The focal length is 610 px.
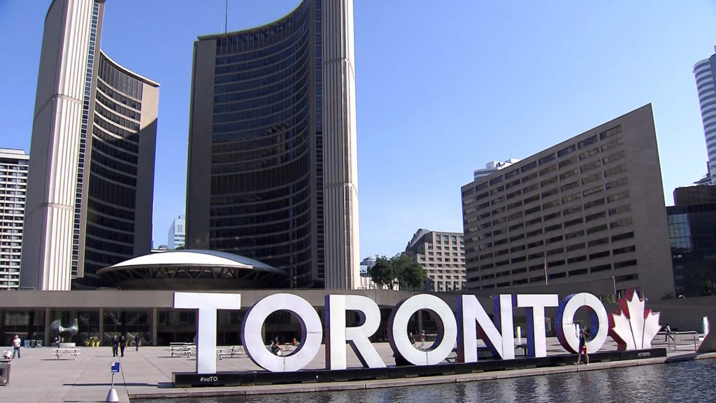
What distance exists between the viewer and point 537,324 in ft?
109

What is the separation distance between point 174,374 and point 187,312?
169 ft

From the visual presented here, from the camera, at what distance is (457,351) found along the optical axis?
31562 mm

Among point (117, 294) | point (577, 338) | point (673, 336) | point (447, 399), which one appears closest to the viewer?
point (447, 399)

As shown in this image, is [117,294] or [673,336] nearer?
[673,336]

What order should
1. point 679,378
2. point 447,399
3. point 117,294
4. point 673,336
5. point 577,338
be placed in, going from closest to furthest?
1. point 447,399
2. point 679,378
3. point 577,338
4. point 673,336
5. point 117,294

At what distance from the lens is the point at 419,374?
2917 cm

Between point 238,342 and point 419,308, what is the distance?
5439 cm

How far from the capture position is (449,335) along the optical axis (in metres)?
30.5

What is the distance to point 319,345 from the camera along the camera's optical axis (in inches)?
1120

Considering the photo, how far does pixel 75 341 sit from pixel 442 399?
63.4 m

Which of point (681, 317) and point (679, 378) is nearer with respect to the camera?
point (679, 378)

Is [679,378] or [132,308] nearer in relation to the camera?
[679,378]

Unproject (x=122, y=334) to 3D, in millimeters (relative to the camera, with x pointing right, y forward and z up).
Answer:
(-27895, 72812, -15792)

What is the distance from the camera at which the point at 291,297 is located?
28.1m

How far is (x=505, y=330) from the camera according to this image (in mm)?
32062

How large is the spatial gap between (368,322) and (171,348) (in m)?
31.7

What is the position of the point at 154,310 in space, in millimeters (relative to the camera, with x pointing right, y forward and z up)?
(-24247, 73312, -13063)

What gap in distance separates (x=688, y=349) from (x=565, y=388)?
25.0m

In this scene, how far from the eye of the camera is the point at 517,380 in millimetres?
28125

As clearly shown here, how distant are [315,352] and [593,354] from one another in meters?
16.4

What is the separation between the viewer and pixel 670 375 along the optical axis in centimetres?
2831

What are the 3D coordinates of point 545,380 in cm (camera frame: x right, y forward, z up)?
(841, 2761, -806)
